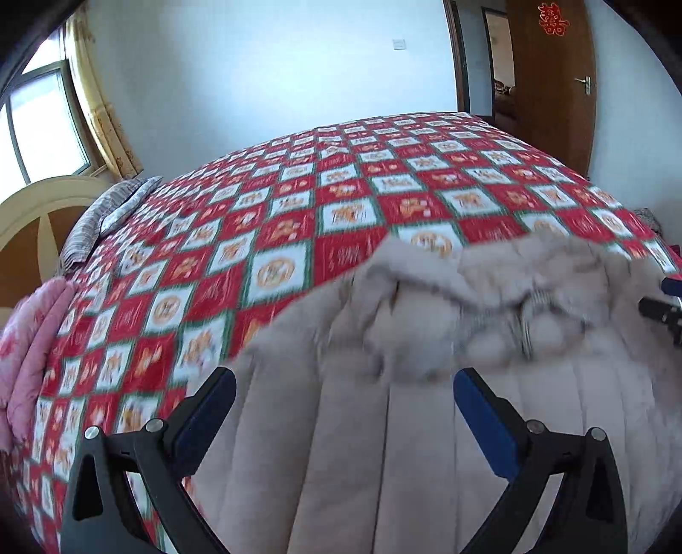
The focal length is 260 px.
Tell me how far into the scene point [348, 464] sits, measured from the camera.
Answer: around 128 mm
How much is the distance from point [245, 454] to point [418, 135]?
Answer: around 807 mm
What's the distance to point [195, 327] from the camera position?
Answer: around 294 mm
Tell me the distance between the camera and point [418, 135].
Answer: around 642 mm
Of point [429, 500] and point [121, 348], which lies nearer to the camera?
Answer: point [429, 500]
